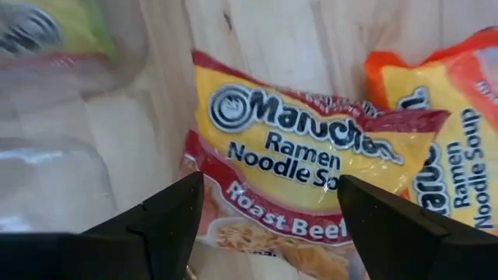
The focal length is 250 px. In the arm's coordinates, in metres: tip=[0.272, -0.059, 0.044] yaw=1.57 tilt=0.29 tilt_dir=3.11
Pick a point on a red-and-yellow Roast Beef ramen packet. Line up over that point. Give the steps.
Red-and-yellow Roast Beef ramen packet: at (296, 179)
Where the gripper would land: (271, 179)
Error right in the picture ≈ 0.011 m
Error up in the picture ≈ 0.000 m
Picture right, in the arm's axes = (cos(yaw), sin(yaw)) = (cos(1.57), sin(1.57)) = (0.001, 1.000)
Picture up, in the arm's axes = (-sin(yaw), cos(yaw)) = (-1.000, 0.001)
Move = error right × picture right + error up × picture up = 0.011 × (0.001, 1.000) + 0.000 × (-1.000, 0.001) = (0.000, 0.011) m
New position = tip + move = (0.272, -0.059) + (0.000, 0.011) = (0.272, -0.048) m
Distance to move = √(0.000² + 0.011²) = 0.011 m
Already lined up (within 0.02 m)? 0.011 < 0.02, so yes
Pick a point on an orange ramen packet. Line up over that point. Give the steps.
Orange ramen packet: at (443, 148)
Where the gripper would land: (271, 179)
Error right in the picture ≈ 0.097 m
Error up in the picture ≈ 0.013 m
Picture right, in the arm's axes = (cos(yaw), sin(yaw)) = (cos(1.57), sin(1.57)) = (0.001, 1.000)
Picture up, in the arm's axes = (-sin(yaw), cos(yaw)) = (-1.000, 0.001)
Move = error right × picture right + error up × picture up = 0.097 × (0.001, 1.000) + 0.013 × (-1.000, 0.001) = (-0.013, 0.097) m
New position = tip + move = (0.272, -0.059) + (-0.013, 0.097) = (0.259, 0.038) m
Distance to move = √((-0.013)² + 0.097²) = 0.098 m
Already lined up (within 0.02 m)? 0.098 ≥ 0.02, so no
